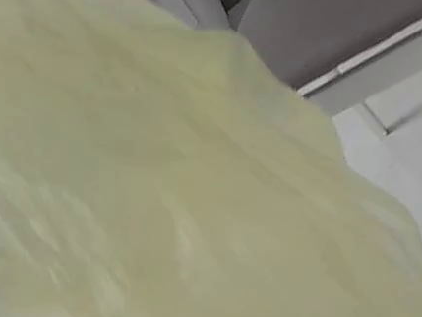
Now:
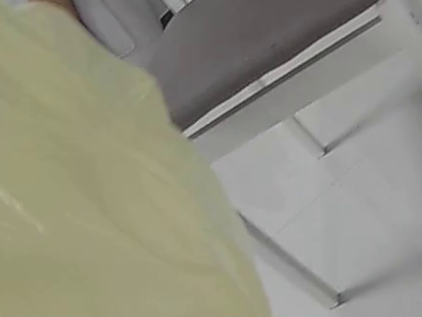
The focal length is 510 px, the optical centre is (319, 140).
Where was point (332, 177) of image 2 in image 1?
[394, 157]
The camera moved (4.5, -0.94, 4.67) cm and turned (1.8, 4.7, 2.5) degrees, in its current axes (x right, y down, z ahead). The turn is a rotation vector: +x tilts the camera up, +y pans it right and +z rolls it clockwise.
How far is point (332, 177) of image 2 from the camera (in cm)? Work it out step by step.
Match in image 1: (394, 157)
Lens distortion: small
Corrected for the turn = (394, 157) rotated by (-1.8, -4.7, -2.5) degrees = (353, 170)
Shift in x = 353 - 332 = 21 px
Pixels from centre = 353 - 319 = 34 px
Depth = (focal length * move right - pixels from centre * move ahead) / shift = (510 * 4.5 - 34 * 4.67) / 21 = (2295 - 158.78) / 21 = 2136.22 / 21 = 101.7 cm
